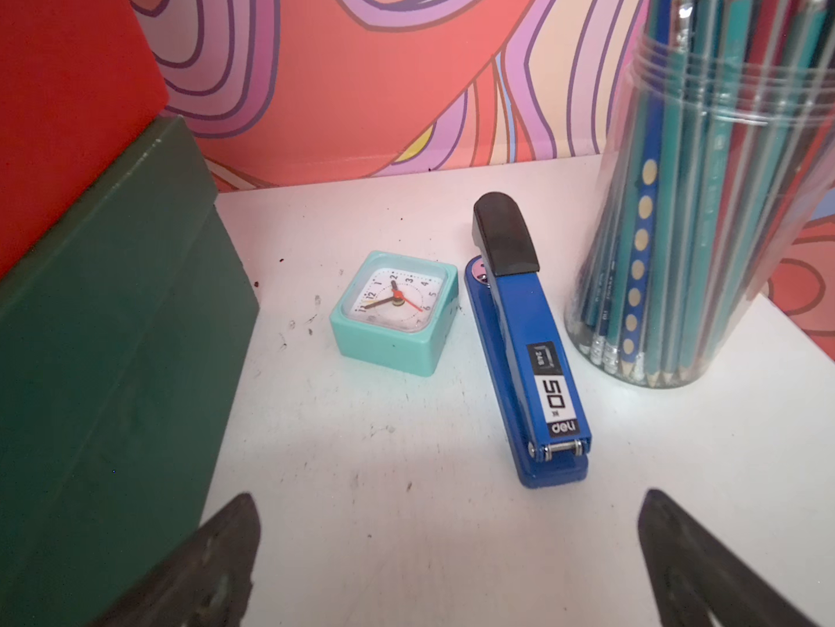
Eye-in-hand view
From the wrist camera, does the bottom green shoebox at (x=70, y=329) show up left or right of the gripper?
left

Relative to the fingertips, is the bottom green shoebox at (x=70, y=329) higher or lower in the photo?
higher

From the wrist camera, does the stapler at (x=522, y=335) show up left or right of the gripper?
right

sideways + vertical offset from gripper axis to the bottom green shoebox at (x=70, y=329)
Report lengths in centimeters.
left 10.8 centimeters and up 3.0 centimeters

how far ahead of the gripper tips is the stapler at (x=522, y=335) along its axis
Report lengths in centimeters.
9.7 centimeters

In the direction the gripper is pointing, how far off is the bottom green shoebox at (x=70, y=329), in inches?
1.2 inches

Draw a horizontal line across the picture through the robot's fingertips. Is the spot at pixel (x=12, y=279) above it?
yes

